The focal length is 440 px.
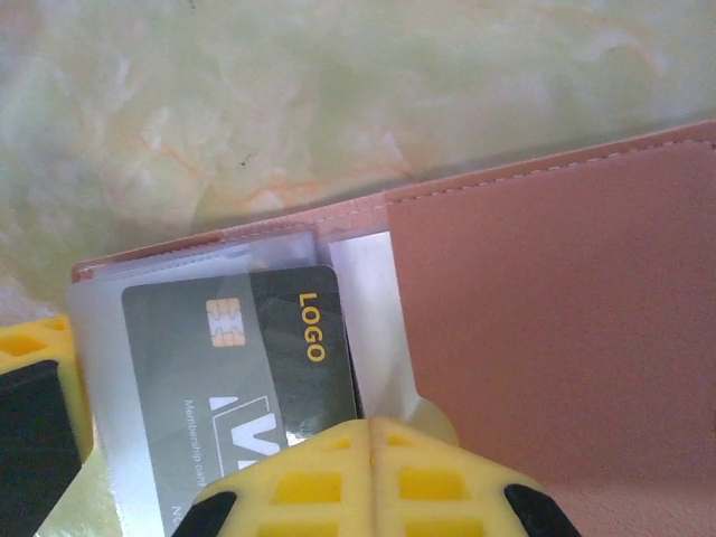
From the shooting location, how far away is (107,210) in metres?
0.127

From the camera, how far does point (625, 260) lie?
0.254ft

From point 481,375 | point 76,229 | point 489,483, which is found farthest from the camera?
point 76,229

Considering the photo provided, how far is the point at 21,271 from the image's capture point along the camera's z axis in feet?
0.479

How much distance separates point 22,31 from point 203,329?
0.373ft

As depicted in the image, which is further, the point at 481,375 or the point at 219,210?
the point at 219,210

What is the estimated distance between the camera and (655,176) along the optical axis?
7.4 cm

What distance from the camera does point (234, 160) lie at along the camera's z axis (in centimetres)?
10.8

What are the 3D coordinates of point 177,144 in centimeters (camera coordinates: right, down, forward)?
(-4.9, -3.3, 11.5)

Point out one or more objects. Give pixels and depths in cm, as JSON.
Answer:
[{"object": "table", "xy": [336, 101], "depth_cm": 9.6}]

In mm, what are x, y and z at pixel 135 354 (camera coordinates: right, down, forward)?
(-55, 21, 105)

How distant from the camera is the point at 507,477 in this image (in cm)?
6.6

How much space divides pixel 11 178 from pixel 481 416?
0.531 feet

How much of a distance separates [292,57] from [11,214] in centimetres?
11.5

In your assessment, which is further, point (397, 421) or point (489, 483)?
point (397, 421)

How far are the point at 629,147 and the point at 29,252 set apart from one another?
6.77 inches

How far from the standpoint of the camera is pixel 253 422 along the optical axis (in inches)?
3.96

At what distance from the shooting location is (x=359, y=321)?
0.096 metres
